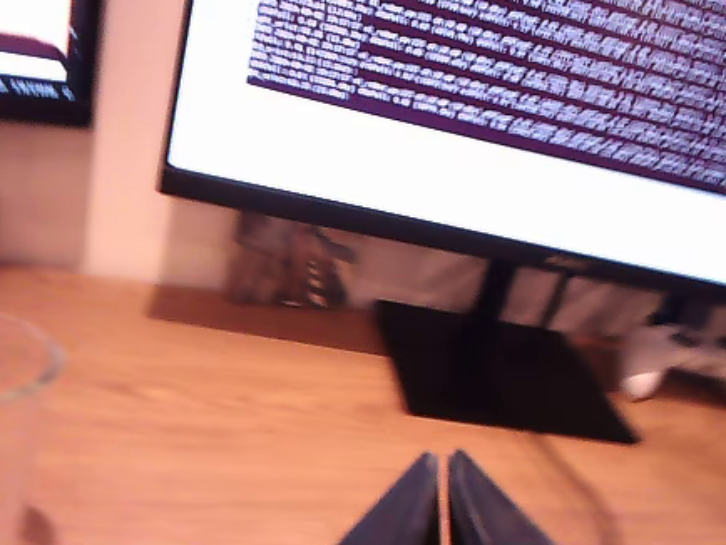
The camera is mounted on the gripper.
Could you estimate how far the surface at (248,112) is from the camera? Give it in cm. 46.2 cm or so.
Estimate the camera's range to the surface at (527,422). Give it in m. Around 0.530 m.
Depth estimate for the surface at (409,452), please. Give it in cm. The depth is 46.3 cm.
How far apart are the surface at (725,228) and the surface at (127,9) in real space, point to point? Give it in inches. About 17.4 in, straight-line.
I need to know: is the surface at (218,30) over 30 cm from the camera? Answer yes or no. yes
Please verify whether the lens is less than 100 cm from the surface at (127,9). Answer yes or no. yes
